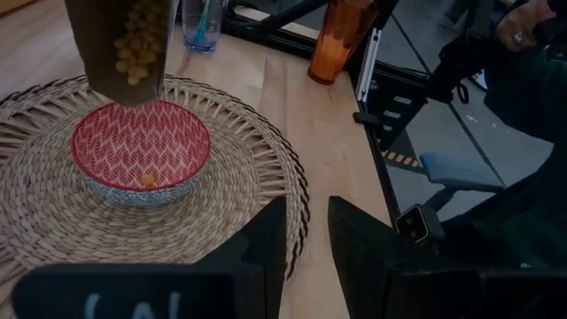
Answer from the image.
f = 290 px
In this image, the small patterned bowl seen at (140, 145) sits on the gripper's left.
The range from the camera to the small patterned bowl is 28 cm.
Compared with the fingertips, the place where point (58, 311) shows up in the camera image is lower.
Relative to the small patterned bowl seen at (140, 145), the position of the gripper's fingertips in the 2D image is lower.
